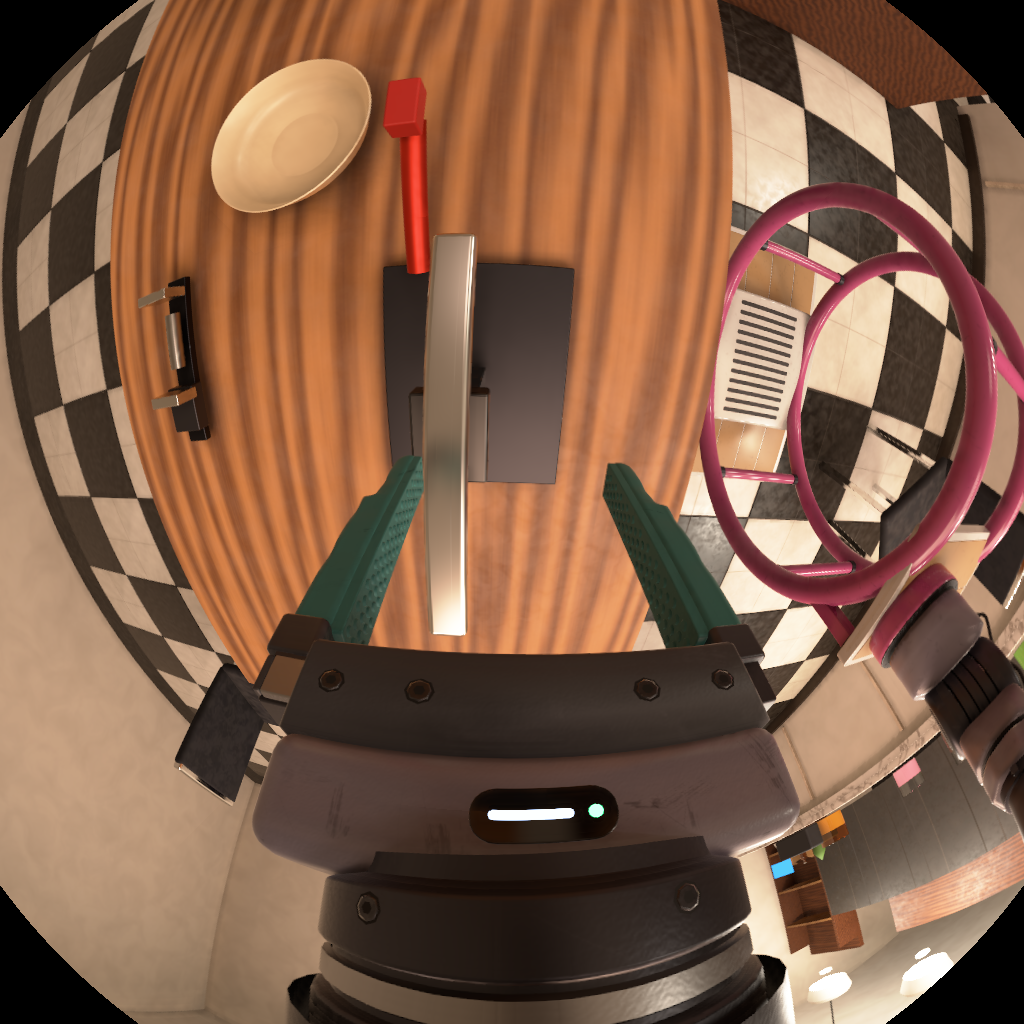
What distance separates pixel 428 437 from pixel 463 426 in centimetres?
2.0

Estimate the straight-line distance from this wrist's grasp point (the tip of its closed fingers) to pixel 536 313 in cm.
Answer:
25.0

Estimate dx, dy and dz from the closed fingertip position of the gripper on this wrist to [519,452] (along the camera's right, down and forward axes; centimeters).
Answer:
(0.7, -4.9, 25.0)

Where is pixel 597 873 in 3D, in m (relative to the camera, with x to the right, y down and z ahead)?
(0.009, 0.036, 0.025)

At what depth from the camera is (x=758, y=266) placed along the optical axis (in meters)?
0.777

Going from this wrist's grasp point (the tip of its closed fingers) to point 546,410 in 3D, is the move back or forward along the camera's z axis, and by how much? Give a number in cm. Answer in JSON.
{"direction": "forward", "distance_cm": 22.6}

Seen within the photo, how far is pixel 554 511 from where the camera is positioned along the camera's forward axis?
1.568 ft

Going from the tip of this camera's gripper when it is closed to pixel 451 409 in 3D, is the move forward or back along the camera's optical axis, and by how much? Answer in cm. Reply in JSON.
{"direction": "forward", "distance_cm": 2.5}

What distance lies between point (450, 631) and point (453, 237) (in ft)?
0.755

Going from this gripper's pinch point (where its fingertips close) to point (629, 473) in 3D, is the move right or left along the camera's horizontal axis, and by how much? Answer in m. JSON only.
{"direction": "right", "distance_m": 0.048}

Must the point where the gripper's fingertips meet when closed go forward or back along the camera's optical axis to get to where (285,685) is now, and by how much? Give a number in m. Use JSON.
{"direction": "back", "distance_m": 0.108}

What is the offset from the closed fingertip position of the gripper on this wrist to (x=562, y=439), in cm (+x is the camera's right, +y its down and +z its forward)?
(5.7, -6.7, 26.1)

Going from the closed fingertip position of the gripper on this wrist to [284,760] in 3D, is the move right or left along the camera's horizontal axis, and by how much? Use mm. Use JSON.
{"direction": "left", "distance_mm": 34}

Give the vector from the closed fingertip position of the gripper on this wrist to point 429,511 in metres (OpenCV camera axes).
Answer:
(-0.047, 0.016, 0.040)

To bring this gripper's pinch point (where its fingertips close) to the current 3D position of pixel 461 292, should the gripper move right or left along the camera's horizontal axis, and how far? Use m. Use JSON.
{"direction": "left", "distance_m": 0.028}

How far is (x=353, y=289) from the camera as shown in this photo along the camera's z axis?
334 mm

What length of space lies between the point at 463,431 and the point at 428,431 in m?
0.019

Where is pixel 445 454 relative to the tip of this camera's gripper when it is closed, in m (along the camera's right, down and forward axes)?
(-0.036, -0.014, 0.032)

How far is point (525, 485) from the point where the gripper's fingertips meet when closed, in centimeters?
29.2

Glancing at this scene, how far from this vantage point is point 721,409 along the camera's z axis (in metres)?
0.934
